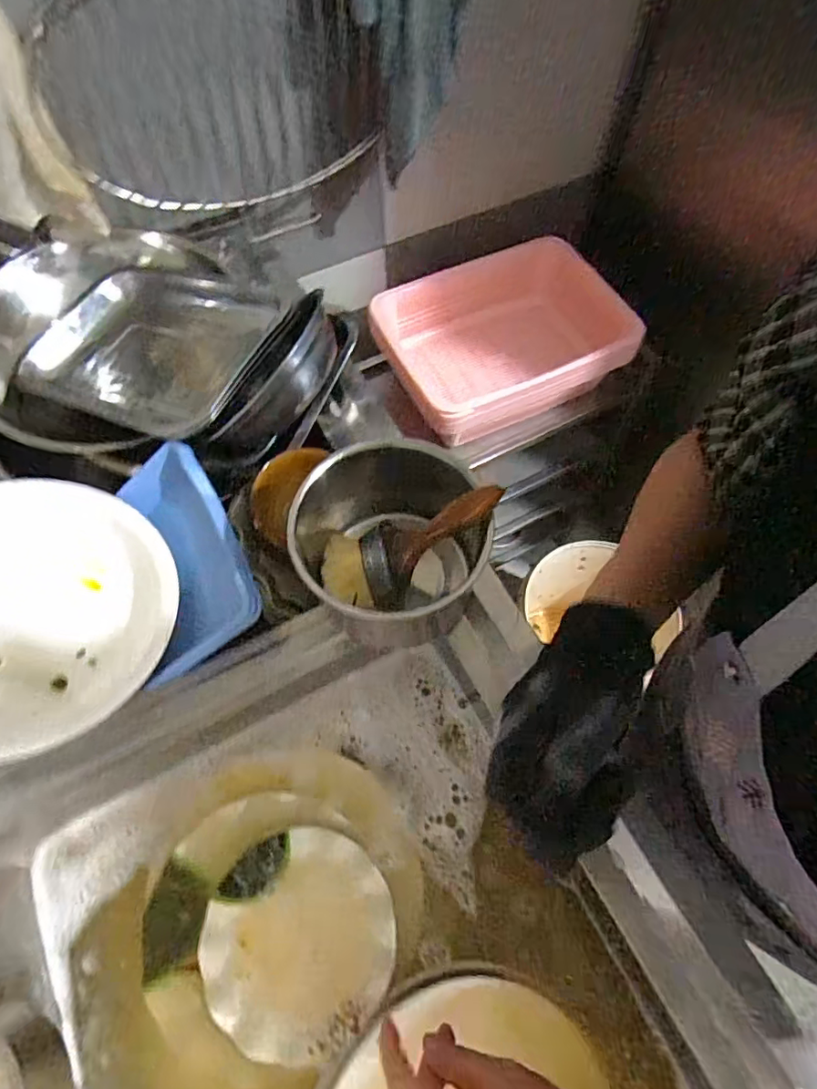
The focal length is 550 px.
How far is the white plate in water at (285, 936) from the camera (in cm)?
46.8
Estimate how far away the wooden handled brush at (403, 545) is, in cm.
45.4
